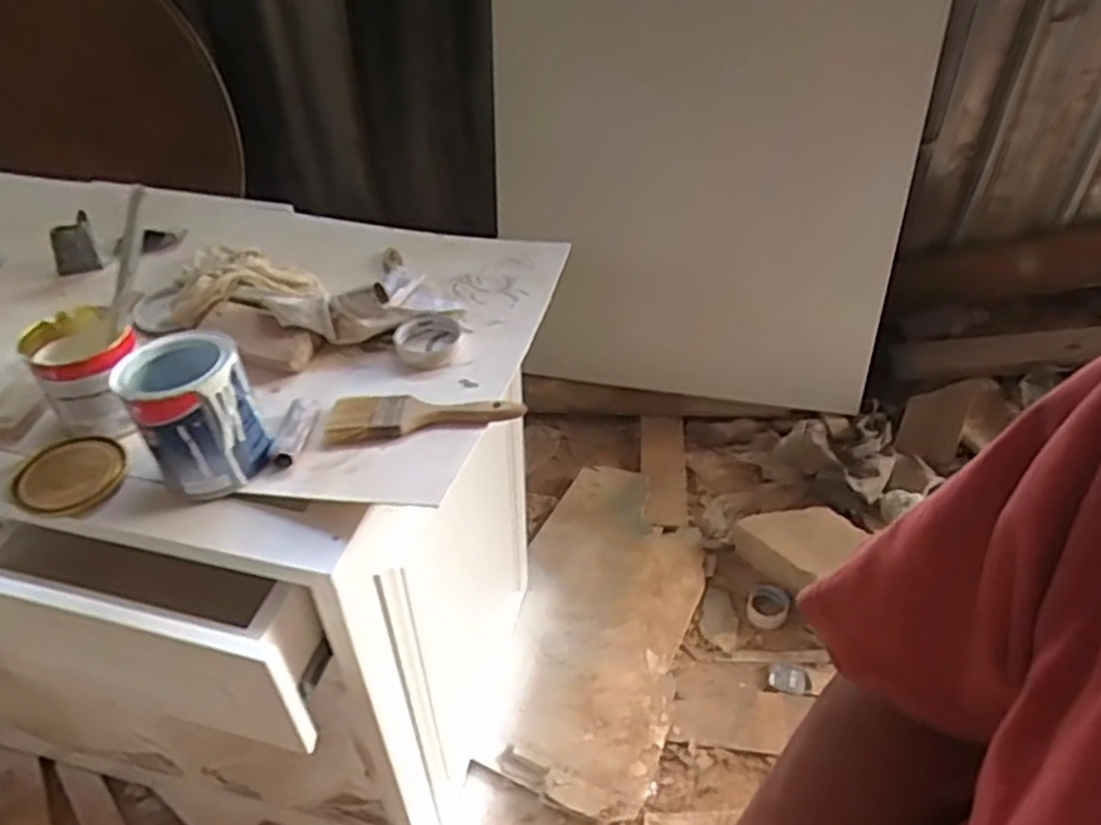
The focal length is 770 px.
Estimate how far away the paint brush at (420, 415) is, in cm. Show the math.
Opposite edges: (324, 424), (525, 405)
Real span across the line of sight: about 21.2 cm
Span in the image = sqrt((525 - 324)^2 + (424 - 405)^2) = 202 px
Distance = focal length * real span / span in the image = 770 * 21.2 / 202 = 80.8 cm
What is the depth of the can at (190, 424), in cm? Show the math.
Opposite edges: (154, 339), (243, 487)
Real span across the line of sight: about 16.7 cm
Span in the image = sqrt((243 - 154)^2 + (487 - 339)^2) = 173 px
Distance = focal length * real span / span in the image = 770 * 16.7 / 173 = 74.3 cm
